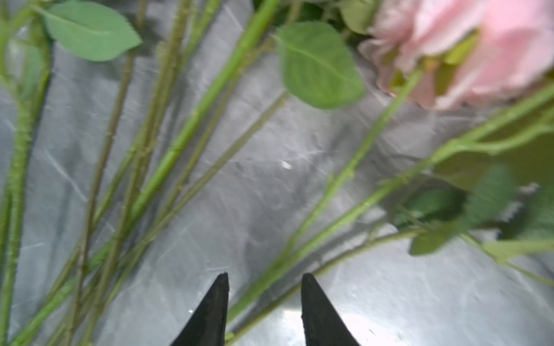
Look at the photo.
how far left or right do the fingers have to go to be in line with the stem at column 89, row 225
Measure in inches.

4 in to the left

Tell me whether the jaws would still fall short of the stem at column 89, row 225 once pushed 2.7 in along their axis. Reply YES or NO.

NO

